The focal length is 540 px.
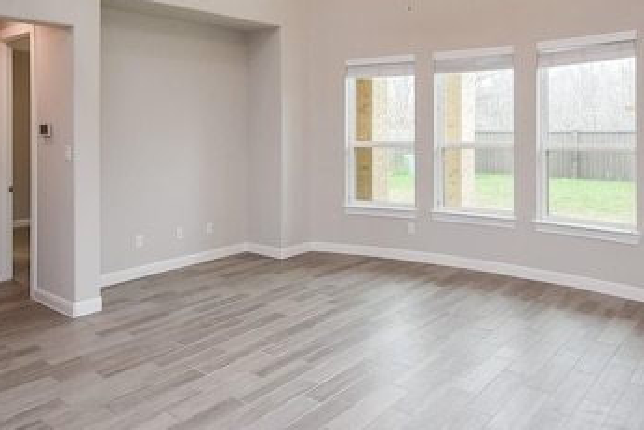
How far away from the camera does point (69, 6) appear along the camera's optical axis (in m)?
3.88

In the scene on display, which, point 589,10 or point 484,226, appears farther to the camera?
point 484,226

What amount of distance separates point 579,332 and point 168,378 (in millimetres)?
2855

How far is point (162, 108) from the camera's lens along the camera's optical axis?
17.4ft

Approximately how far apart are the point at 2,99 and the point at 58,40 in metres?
1.14

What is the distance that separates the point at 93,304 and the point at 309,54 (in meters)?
3.58

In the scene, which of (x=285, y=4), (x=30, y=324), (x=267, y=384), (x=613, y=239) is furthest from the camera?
(x=285, y=4)

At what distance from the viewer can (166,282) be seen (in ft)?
17.0

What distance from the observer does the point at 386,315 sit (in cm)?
438

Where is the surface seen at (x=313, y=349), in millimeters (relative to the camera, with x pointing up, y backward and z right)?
(-865, -3728, -70)

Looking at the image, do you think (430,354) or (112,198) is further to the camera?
(112,198)

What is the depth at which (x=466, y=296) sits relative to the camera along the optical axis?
484 centimetres

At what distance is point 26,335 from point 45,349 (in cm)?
33

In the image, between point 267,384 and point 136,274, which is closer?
point 267,384

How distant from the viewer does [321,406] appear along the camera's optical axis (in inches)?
119

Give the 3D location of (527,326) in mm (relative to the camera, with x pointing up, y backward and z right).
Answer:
(-785, -4190, 1487)

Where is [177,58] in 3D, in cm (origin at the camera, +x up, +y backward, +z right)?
(163, -535, -151)

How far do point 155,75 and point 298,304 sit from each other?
265 cm

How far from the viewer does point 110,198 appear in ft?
16.4

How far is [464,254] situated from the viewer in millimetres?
5717

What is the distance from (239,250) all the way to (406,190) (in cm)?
204

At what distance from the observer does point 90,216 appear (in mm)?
4265

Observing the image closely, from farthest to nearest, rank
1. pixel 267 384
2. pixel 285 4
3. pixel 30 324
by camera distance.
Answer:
pixel 285 4 > pixel 30 324 > pixel 267 384
